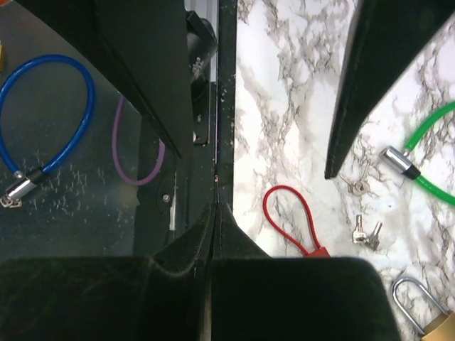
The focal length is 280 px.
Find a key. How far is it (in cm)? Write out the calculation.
Location: (359, 236)
Edges: (359, 214), (359, 242)
Apparent size = 242 − 214 = 28 px
Real size ≈ 4.0 cm
Depth = focal length × real size ÷ apparent size = 280 × 4.0 ÷ 28 = 40.0 cm
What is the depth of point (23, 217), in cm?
44.6
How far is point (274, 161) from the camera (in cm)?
43.6
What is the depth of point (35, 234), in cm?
43.9
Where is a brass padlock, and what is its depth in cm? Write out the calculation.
Location: (439, 329)
Edges: (410, 320), (437, 301)
Apparent size = √((437 − 410)² + (320 − 301)²) = 33 px
Real size ≈ 4.6 cm
Depth = focal length × real size ÷ apparent size = 280 × 4.6 ÷ 33 = 39.0 cm
